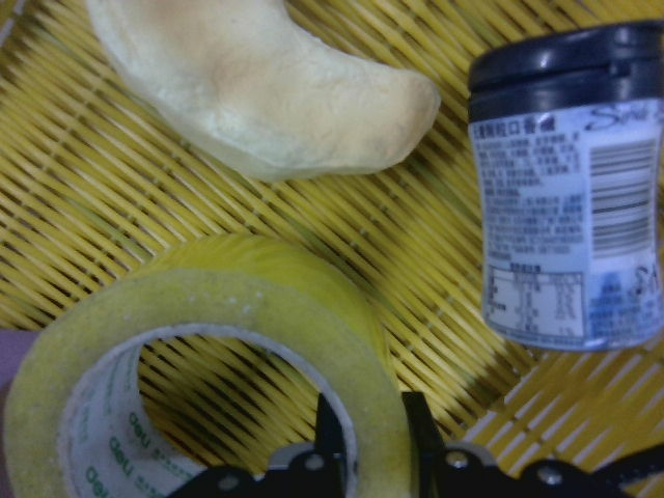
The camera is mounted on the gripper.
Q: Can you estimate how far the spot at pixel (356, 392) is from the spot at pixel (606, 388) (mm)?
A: 86 millimetres
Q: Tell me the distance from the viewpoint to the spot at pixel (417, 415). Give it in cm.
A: 14.3 centimetres
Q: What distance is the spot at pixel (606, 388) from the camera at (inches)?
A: 6.0 inches
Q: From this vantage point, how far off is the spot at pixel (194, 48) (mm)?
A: 121 millimetres
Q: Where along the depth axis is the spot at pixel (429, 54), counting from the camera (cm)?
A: 15.5 centimetres
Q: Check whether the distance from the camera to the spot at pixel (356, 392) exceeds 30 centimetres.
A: no
